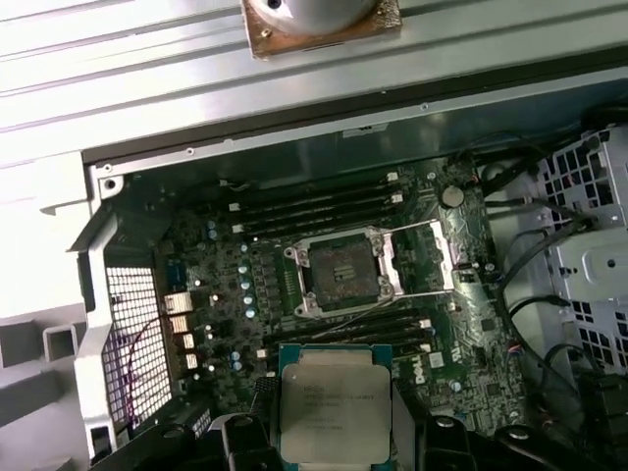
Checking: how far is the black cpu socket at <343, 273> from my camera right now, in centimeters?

I'd estimate 36.3 centimeters.

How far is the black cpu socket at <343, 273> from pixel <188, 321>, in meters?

I get 0.146 meters.

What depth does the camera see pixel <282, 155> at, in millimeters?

Estimated at 290 millimeters.

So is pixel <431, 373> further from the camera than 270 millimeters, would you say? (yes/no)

Yes

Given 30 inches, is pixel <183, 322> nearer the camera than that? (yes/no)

Yes

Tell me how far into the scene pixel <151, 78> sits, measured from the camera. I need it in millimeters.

Depth: 406 millimeters.

